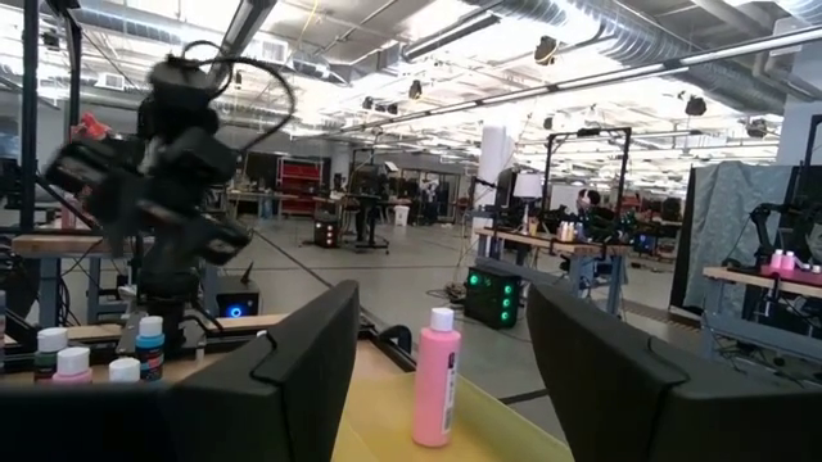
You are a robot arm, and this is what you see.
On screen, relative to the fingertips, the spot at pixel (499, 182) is higher.
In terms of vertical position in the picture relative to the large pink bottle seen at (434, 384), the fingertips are further up.
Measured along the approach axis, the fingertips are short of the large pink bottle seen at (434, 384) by 29.7 centimeters.
